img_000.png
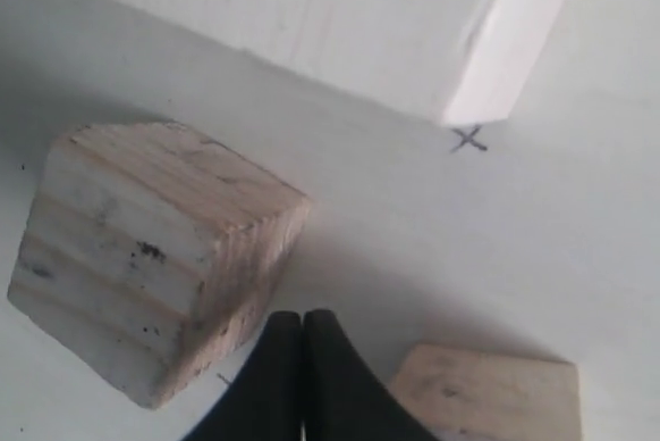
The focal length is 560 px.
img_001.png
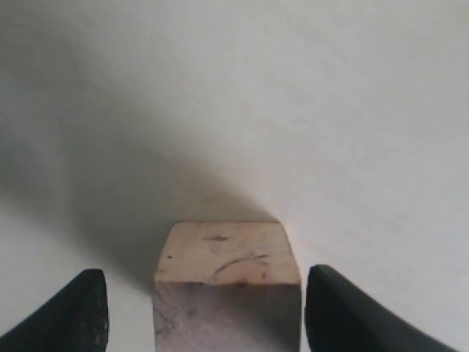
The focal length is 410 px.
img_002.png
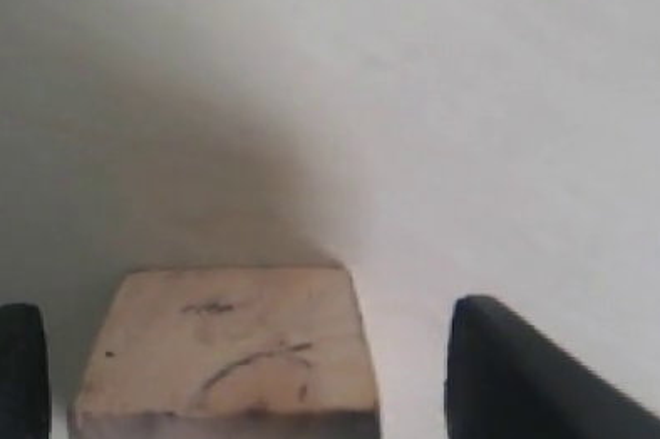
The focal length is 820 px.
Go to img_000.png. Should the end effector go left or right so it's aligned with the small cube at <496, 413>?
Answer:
Horizontally, the small cube at <496, 413> is offset from the gripper to the right.
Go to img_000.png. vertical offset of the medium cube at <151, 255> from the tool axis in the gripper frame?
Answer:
In the gripper's own frame, the medium cube at <151, 255>'s up/down displacement from the approach line is 18 mm up.
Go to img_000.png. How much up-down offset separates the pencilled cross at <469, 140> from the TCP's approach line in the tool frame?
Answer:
To bring the jaws onto the pencilled cross at <469, 140> vertically in the wrist view, the gripper should travel 38 mm up.
